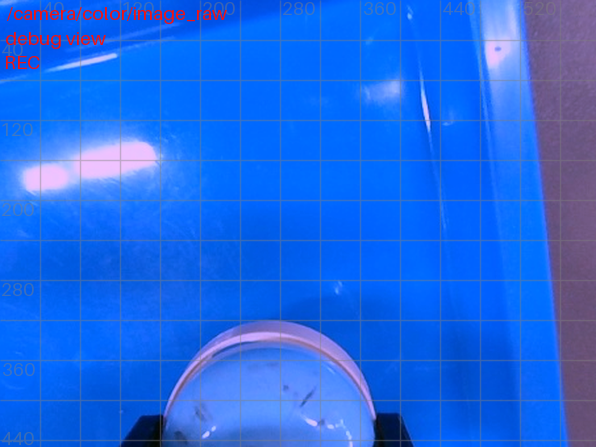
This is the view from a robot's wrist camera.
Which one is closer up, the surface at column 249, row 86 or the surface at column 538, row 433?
the surface at column 538, row 433
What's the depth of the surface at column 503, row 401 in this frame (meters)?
0.157 m
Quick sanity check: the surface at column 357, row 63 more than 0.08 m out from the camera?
yes
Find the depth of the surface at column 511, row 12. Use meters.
0.135 m
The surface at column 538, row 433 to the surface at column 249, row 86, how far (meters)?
0.143 m
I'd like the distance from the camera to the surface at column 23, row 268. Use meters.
0.191 m
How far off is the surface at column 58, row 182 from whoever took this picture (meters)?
0.185 m
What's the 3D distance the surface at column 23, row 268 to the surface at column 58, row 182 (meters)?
0.037 m
